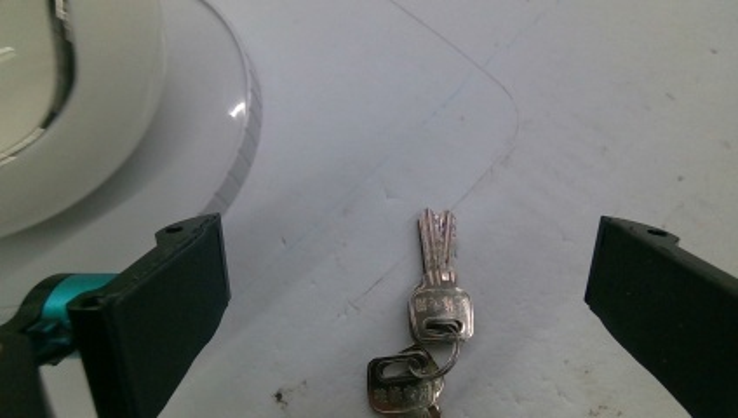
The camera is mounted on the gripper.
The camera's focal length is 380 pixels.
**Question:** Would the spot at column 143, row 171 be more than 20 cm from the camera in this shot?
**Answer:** no

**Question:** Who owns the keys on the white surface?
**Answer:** Can't tell from the photo.

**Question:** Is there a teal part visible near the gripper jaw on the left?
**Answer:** Yes, there is.

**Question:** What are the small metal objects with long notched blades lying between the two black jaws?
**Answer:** They are keys.

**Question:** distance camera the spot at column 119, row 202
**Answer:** 14.8 cm

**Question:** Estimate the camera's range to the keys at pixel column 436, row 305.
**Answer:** 14.2 cm

